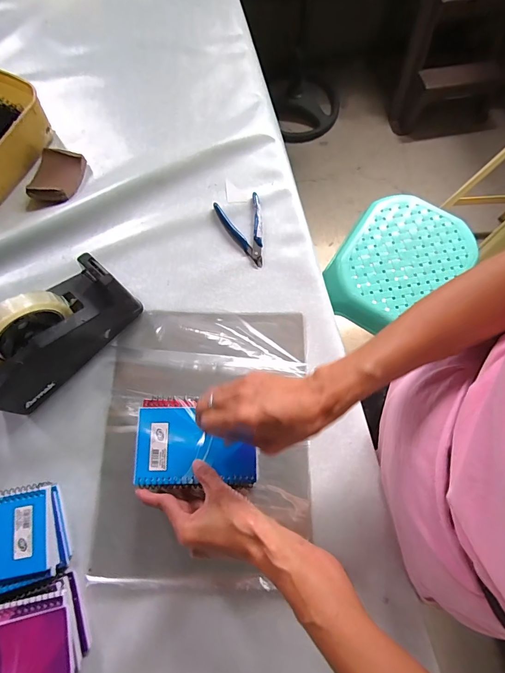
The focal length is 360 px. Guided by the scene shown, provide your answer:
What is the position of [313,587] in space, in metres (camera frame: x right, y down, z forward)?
(0.048, 0.198, 0.286)

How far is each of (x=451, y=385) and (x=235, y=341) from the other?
279mm

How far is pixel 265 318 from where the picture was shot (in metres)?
0.509

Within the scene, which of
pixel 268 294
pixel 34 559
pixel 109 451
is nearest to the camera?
pixel 34 559

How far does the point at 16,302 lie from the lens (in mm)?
384

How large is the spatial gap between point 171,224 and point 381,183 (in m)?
1.460

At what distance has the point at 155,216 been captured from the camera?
55.6 cm

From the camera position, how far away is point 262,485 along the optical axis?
46.8 centimetres

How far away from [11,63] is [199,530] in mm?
864

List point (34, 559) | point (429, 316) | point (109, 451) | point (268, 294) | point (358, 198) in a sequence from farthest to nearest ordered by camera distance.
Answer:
1. point (358, 198)
2. point (268, 294)
3. point (109, 451)
4. point (34, 559)
5. point (429, 316)

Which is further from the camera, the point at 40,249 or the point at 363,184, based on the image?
the point at 363,184

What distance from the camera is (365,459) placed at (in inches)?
17.73

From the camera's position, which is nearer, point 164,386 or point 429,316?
point 429,316

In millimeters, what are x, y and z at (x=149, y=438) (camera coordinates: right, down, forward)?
(-115, 114, 407)

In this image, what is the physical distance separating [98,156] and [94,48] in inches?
9.51

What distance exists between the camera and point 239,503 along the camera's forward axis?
33.4cm

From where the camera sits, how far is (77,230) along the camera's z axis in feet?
1.774

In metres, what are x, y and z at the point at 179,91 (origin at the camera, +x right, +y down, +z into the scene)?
(-0.127, -0.430, 0.637)

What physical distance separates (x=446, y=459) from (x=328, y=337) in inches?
9.06

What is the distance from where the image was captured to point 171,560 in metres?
0.412

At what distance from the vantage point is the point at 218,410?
324 mm

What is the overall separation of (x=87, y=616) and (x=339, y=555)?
288mm

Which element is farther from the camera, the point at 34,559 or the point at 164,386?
the point at 164,386
